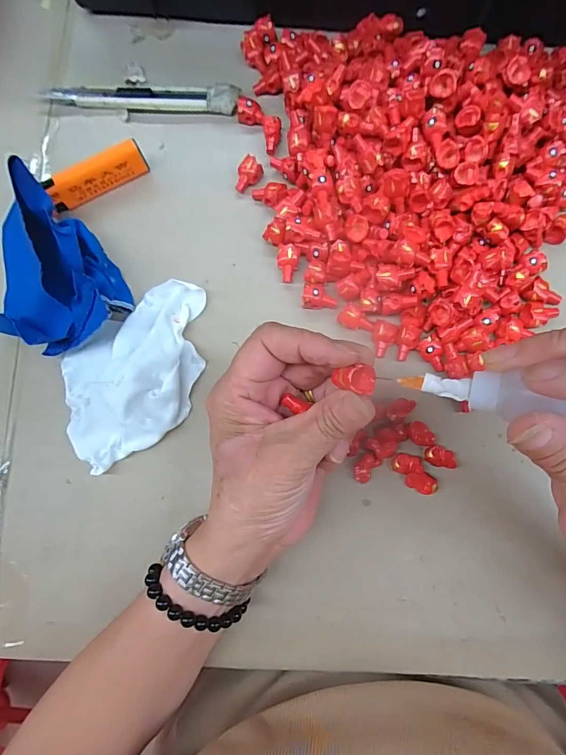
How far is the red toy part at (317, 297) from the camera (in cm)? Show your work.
Edge pixels: (301, 301), (337, 301)
Physical size across the view ~ 2.5 cm
Apparent size = 337 - 301 = 36 px
Focal length ~ 400 px
Depth = focal length * physical size / apparent size = 400 * 2.5 / 36 = 27.8 cm
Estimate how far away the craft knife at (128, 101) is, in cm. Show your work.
Edge pixels: (42, 100), (238, 100)
Physical size across the view ~ 15.5 cm
Apparent size = 238 - 42 = 196 px
Depth = focal length * physical size / apparent size = 400 * 15.5 / 196 = 31.6 cm
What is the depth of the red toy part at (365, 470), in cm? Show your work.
Edge pixels: (374, 454), (355, 480)
Physical size across the view ~ 2.2 cm
Apparent size = sqrt((374 - 355)**2 + (480 - 454)**2) = 32 px
Depth = focal length * physical size / apparent size = 400 * 2.2 / 32 = 27.5 cm
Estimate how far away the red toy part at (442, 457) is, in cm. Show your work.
Edge pixels: (423, 454), (456, 458)
Physical size across the view ~ 2.2 cm
Apparent size = sqrt((456 - 423)**2 + (458 - 454)**2) = 33 px
Depth = focal length * physical size / apparent size = 400 * 2.2 / 33 = 26.7 cm
